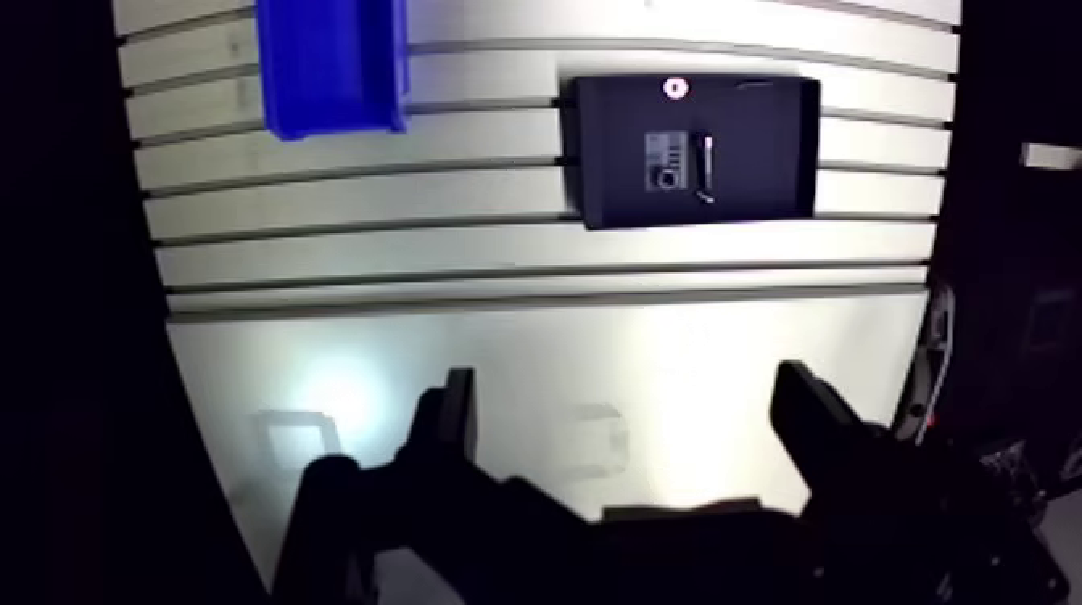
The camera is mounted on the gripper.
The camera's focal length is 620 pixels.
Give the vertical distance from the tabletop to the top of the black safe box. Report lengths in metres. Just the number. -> 0.032
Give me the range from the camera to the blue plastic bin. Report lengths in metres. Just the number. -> 0.461
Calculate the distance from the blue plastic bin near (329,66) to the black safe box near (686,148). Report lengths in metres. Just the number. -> 0.305
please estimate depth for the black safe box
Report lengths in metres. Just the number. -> 0.499
